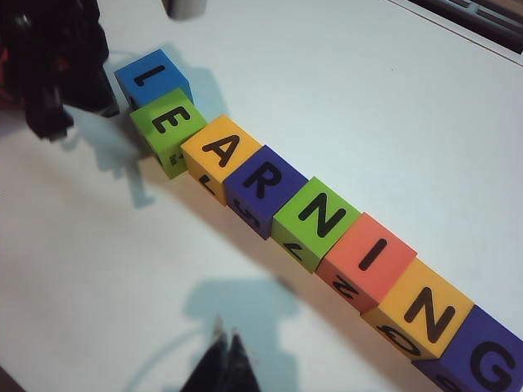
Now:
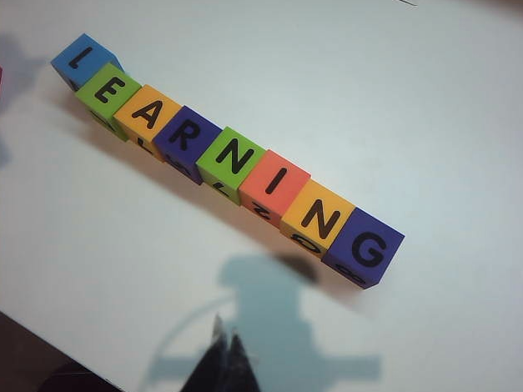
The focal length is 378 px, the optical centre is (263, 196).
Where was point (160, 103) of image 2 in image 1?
[237, 138]
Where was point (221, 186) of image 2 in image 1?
[297, 248]
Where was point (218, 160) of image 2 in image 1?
[300, 217]
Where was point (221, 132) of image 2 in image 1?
[307, 182]
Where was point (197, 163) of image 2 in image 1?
[275, 217]
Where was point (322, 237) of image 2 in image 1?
[431, 340]
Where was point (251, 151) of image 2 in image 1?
[343, 211]
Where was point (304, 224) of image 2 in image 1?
[407, 319]
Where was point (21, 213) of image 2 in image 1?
[47, 245]
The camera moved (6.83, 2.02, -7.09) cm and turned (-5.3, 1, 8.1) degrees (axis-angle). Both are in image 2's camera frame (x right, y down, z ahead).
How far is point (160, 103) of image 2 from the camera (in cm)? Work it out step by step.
In image 1: (237, 138)
Lens distortion: small
With the camera's turn undone = (237, 138) rotated by (5.3, -1, -8.1) degrees = (219, 106)
Parallax in x = 219 - 160 = 59 px
Pixels from centre = 219 - 263 = -44 px
Depth = (focal length * move right - pixels from centre * move ahead) / parallax = (378 * 6.83 - (-44) * (-7.09)) / 59 = (2581.74 - 311.96) / 59 = 2269.78 / 59 = 38.5 cm
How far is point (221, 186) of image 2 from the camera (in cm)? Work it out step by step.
In image 1: (297, 248)
Lens distortion: small
With the camera's turn undone = (297, 248) rotated by (5.3, -1, -8.1) degrees = (295, 208)
Parallax in x = 295 - 221 = 74 px
Pixels from centre = 295 - 263 = 32 px
Depth = (focal length * move right - pixels from centre * move ahead) / parallax = (378 * 6.83 - 32 * (-7.09)) / 74 = (2581.74 - (-226.88)) / 74 = 2808.62 / 74 = 38.0 cm
